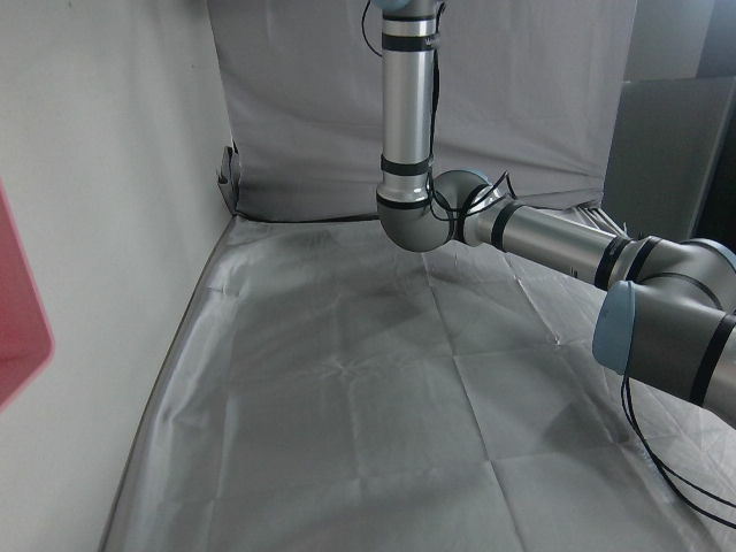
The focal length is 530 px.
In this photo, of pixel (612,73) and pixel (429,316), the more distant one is pixel (612,73).
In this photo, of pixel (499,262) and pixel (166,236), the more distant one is pixel (499,262).
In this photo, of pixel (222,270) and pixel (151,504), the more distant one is pixel (222,270).
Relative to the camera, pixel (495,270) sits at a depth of 1103 mm.
